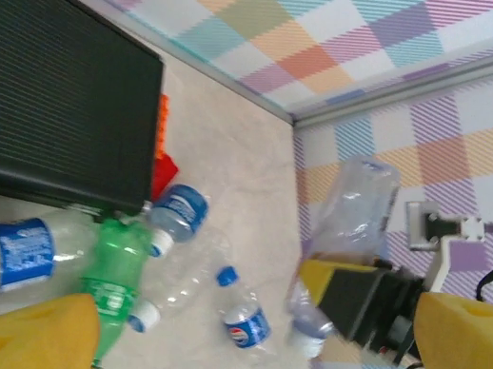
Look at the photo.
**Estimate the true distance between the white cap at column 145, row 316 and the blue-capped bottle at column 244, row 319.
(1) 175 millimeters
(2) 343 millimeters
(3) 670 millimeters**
1

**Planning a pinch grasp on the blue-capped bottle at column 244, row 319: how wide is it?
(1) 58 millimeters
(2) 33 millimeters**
1

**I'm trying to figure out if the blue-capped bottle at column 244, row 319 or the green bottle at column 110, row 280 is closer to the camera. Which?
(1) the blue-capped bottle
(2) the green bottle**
2

